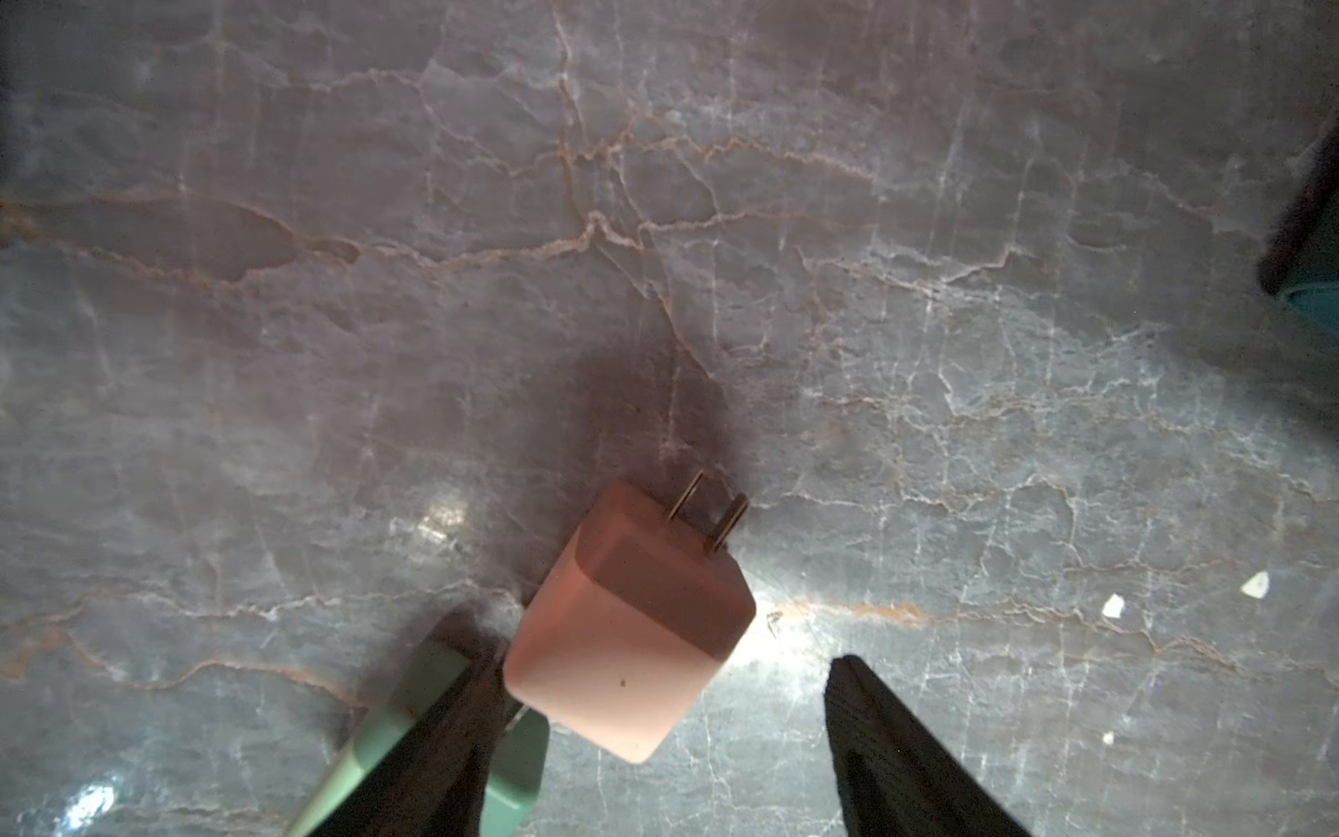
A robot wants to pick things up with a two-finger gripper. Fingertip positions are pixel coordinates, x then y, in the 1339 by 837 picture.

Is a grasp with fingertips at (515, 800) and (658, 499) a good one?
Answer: No

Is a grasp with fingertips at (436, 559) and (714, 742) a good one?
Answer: Yes

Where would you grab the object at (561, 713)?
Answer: [[507, 516], [748, 658]]

